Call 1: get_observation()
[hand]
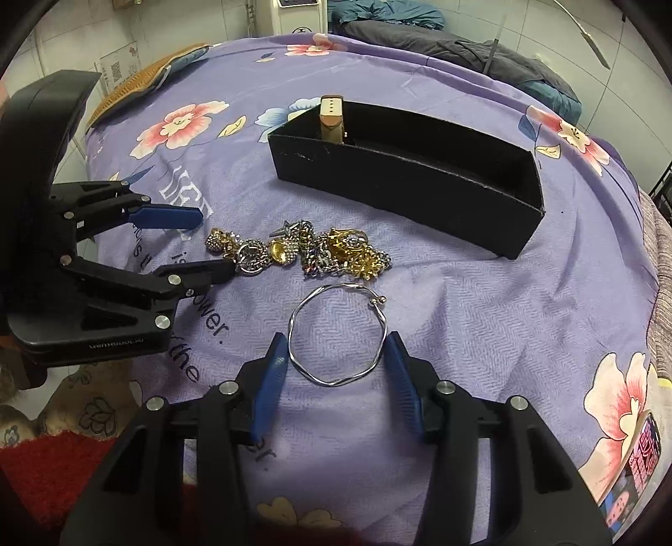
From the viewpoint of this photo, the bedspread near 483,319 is 0.121 metres away.
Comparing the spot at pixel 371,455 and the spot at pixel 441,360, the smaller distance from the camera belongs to the spot at pixel 371,455.
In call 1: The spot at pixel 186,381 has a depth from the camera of 0.117 metres.
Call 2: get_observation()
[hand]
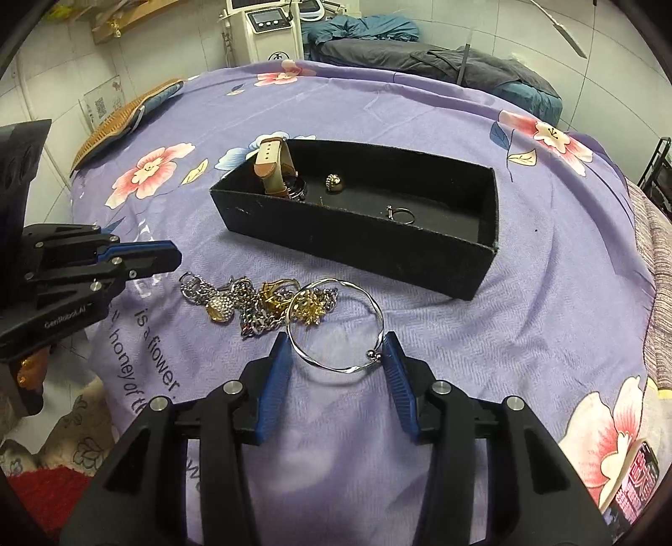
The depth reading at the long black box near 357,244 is 0.147 metres.
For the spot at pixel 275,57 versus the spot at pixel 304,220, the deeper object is the spot at pixel 275,57.
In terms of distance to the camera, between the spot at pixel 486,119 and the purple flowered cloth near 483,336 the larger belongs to the spot at pixel 486,119.
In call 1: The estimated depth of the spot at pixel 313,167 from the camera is 0.176 metres.
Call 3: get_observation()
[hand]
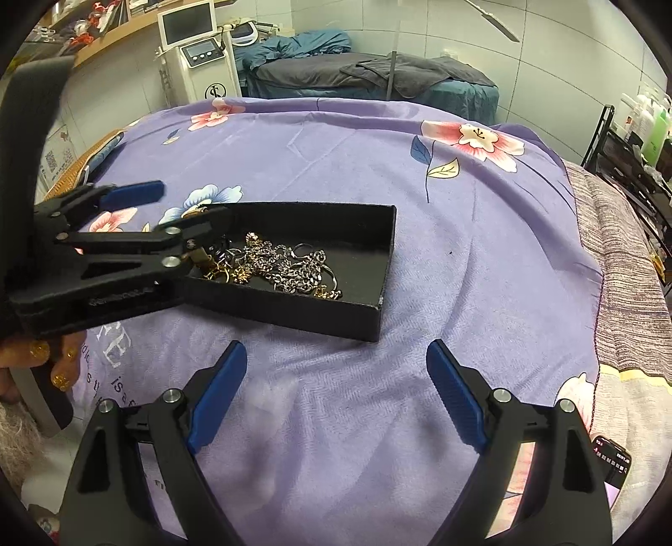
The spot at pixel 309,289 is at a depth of 0.198 metres.
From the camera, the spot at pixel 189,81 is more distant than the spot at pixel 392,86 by 0.272 metres.
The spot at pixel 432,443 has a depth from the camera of 0.113 metres.
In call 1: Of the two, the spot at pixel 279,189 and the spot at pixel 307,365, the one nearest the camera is the spot at pixel 307,365.
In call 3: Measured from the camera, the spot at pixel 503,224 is 0.221 metres away.
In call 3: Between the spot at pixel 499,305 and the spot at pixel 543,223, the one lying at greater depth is the spot at pixel 543,223.
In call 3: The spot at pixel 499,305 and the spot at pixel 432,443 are 0.110 metres apart.
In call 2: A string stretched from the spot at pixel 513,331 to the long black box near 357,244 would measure 0.104 metres.
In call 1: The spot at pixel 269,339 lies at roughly 0.128 metres from the camera.
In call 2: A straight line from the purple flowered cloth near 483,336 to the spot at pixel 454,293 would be 0.031 metres long.
